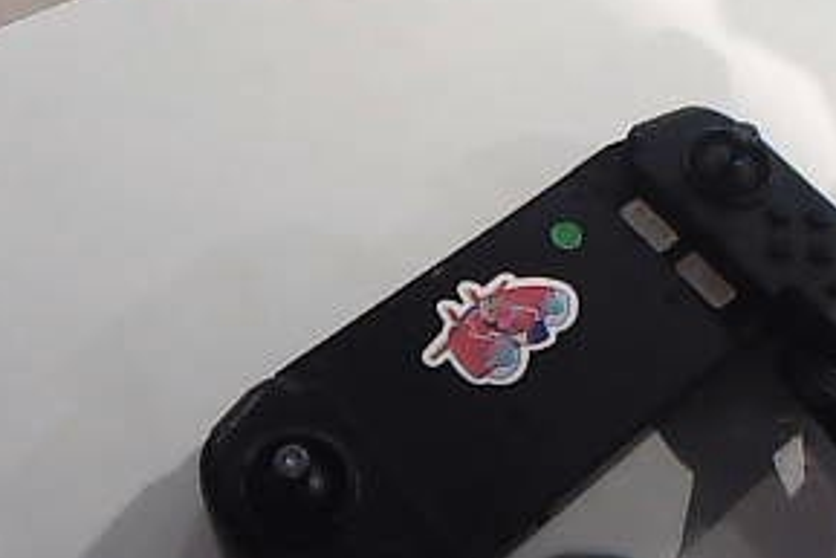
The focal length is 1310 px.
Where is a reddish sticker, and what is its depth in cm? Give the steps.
Position in the image: (504, 316)
Edges: (494, 382), (507, 276)
Span in pixels = √((507 − 494)² + (382 − 276)²) = 107 px
True span ≈ 3.4 cm
Distance from the camera = focal length × true span / span in pixels = 1310 × 3.4 / 107 = 41.6 cm
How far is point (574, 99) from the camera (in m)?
0.480
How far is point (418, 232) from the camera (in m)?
0.441
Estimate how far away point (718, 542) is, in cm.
40.8
